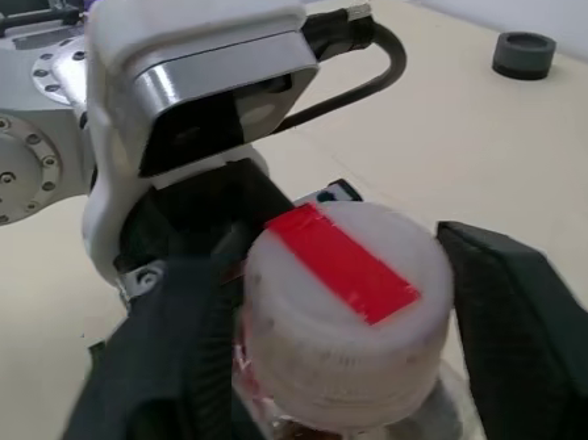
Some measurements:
Comparing how far the spot at column 374, row 402 and the spot at column 234, row 179 are from the camera, the nearer is the spot at column 374, row 402.
The distance between the lens and the pink-and-white cap at pixel column 346, row 293 is 9.0 cm.
Between the spot at column 324, row 16 and the spot at column 334, row 325, the one that lies farther from the camera is the spot at column 324, row 16.
The 3D distance between the spot at column 334, row 325 and the pink-and-white cap at pixel column 346, row 293 comes to 0.7 cm.
From the lens, the spot at column 250, row 350 is about 10.2 cm away.
Measured from the camera, the farther of the spot at column 154, row 226 and the spot at column 488, row 438 is the spot at column 154, row 226.
The segment joining the spot at column 374, row 402 and the spot at column 234, row 179 has a length of 8.9 cm.
